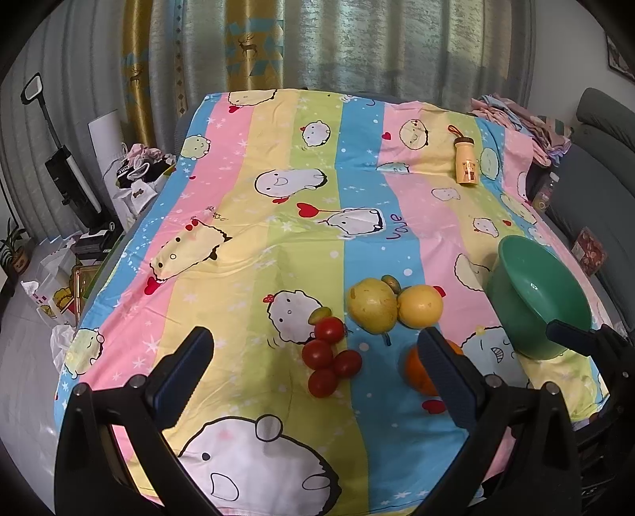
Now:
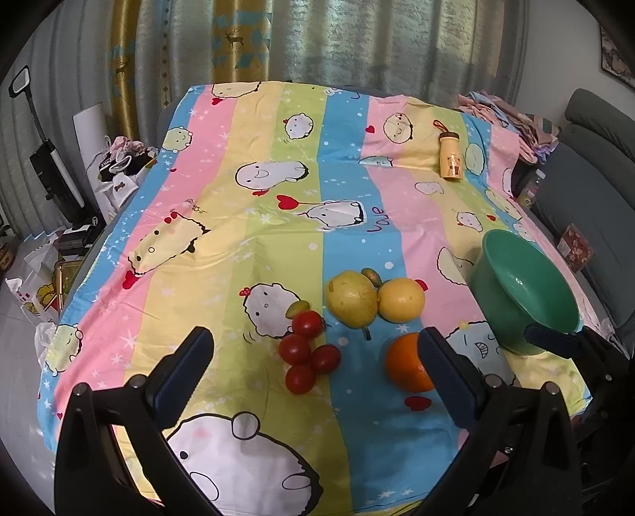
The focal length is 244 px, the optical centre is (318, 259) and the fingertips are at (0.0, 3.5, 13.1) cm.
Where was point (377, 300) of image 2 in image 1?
[397, 306]
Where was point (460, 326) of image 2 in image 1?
[477, 332]
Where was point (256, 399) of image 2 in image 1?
[279, 403]
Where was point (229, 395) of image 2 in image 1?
[253, 398]
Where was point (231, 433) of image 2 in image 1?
[255, 435]
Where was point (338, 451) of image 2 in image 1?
[357, 452]
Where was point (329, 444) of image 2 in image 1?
[349, 446]
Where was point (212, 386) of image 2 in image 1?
[237, 390]
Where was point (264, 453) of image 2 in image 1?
[285, 454]
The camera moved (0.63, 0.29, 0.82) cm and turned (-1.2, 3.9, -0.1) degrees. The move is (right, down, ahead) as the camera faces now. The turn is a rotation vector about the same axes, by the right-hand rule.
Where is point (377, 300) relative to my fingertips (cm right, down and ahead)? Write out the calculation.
In image 1: (397, 306)
Lens distortion: small
With the camera's turn undone = (397, 306) rotated by (1.2, -3.9, 0.1) degrees = (379, 300)
Parallax in x = 379 - 377 = 2 px, too small to triangulate
Depth ≈ 26.7 cm
Right of the camera ≈ 6.7 cm
Down from the camera ≈ 4.6 cm
Offset = (right, down, depth) - fingertips = (6.7, 4.6, 26.7) - (0.0, 3.5, 13.1) = (6.7, 1.1, 13.6) cm
If I closed now, would that point be between the fingertips? no
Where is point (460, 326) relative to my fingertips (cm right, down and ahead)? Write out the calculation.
In image 1: (477, 332)
Lens distortion: too large to triangulate
Depth ≈ 25.2 cm
Right of the camera ≈ 17.3 cm
Down from the camera ≈ 8.2 cm
Offset = (right, down, depth) - fingertips = (17.3, 8.2, 25.2) - (0.0, 3.5, 13.1) = (17.3, 4.7, 12.1) cm
If I closed now, would that point be between the fingertips? no
